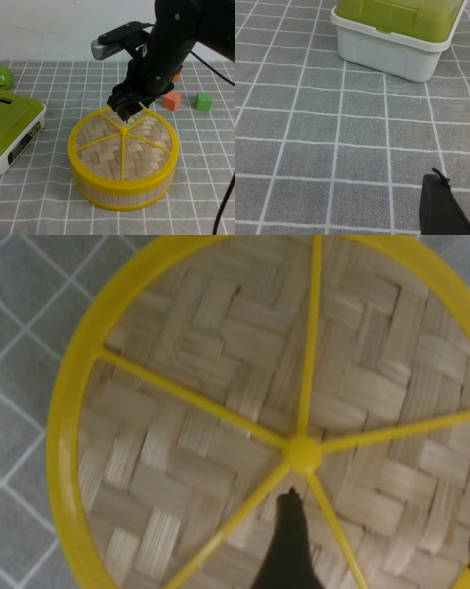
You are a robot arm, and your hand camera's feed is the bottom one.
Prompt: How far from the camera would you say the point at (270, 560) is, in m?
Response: 0.086 m

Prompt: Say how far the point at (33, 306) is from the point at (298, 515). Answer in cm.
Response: 18.6 cm

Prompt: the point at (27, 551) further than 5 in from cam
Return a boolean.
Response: True

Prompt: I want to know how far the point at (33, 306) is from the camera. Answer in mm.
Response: 223 mm

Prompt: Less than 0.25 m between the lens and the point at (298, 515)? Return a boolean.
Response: True

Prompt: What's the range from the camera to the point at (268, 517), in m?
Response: 0.184 m

